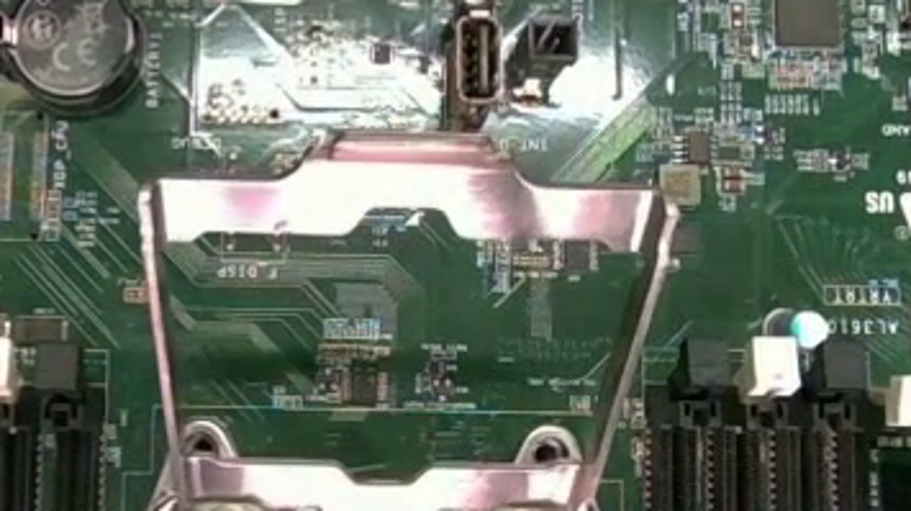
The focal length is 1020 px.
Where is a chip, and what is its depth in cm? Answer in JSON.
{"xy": [804, 3], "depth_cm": 17.0}
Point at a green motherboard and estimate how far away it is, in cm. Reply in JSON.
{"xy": [760, 34], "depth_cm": 17.0}
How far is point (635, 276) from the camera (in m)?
0.166
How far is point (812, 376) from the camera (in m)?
0.151
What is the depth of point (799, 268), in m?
0.166
